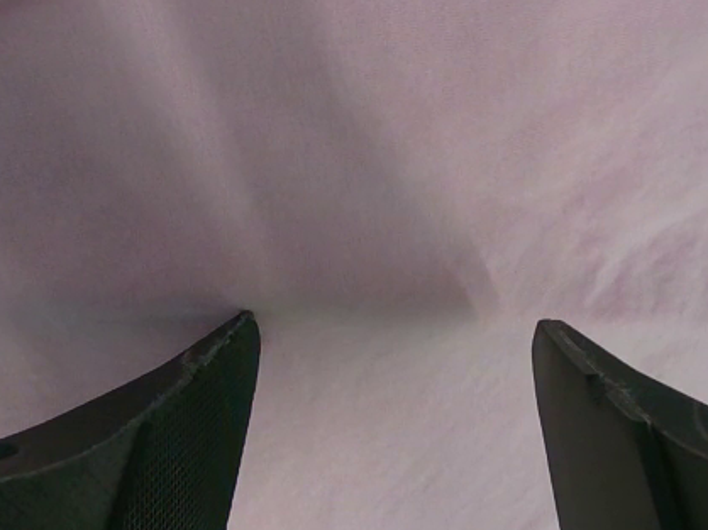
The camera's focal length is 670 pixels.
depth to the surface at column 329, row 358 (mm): 166
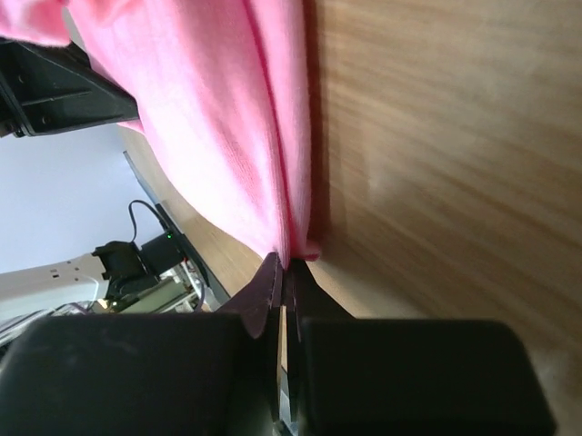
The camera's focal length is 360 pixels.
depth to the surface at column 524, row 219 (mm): 61
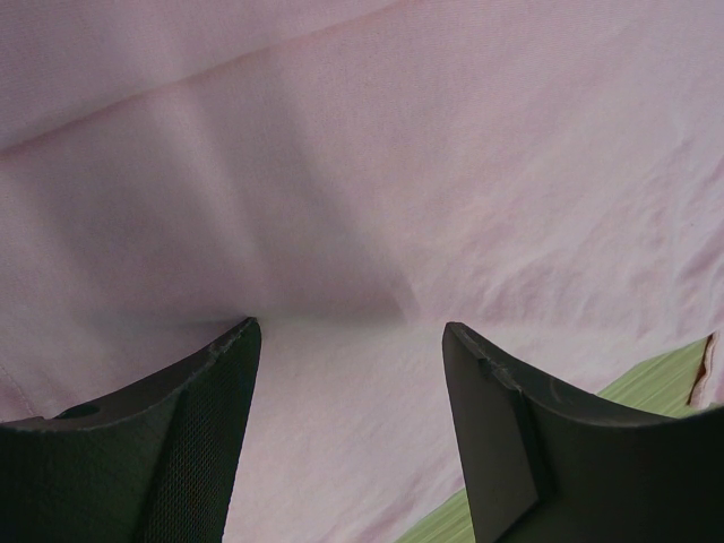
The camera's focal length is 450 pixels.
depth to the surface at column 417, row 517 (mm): 238
